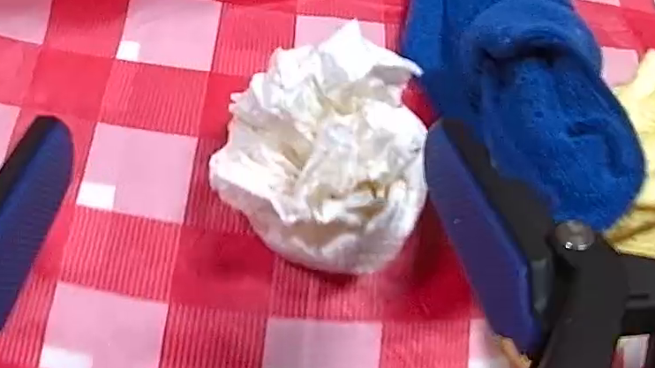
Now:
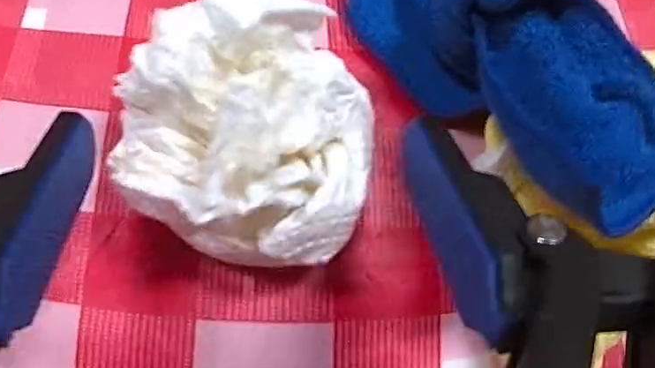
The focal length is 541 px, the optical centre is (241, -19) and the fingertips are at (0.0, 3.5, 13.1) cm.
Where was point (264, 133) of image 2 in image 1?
[349, 162]
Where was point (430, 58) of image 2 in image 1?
[462, 97]
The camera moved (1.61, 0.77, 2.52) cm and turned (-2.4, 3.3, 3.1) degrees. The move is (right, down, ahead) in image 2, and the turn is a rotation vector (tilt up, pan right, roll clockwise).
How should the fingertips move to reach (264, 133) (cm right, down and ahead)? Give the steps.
In image 1: (349, 162)
Lens distortion: too large to triangulate
Depth by eye ≈ 10.4 cm
Right of the camera = (x - centre x) × depth / focal length = (264 - 241) × 10.4 / 541 = 0.4 cm
Down from the camera = (y - centre y) × depth / focal length = (133 - (-19)) × 10.4 / 541 = 2.9 cm
From the fingertips = (right, down, depth) - fingertips = (0.4, 2.9, 10.4) - (0.0, 3.5, 13.1) = (0.4, -0.6, -2.7) cm
Between the fingers? maybe
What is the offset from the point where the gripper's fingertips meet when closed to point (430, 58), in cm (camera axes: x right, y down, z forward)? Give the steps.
In image 1: (462, 97)
Lens distortion: too large to triangulate
Depth by eye ≈ 14.9 cm
Right of the camera ≈ 5.5 cm
Down from the camera ≈ 2.2 cm
From the fingertips = (right, down, depth) - fingertips = (5.5, 2.2, 14.9) - (0.0, 3.5, 13.1) = (5.5, -1.3, 1.8) cm
Between the fingers? no
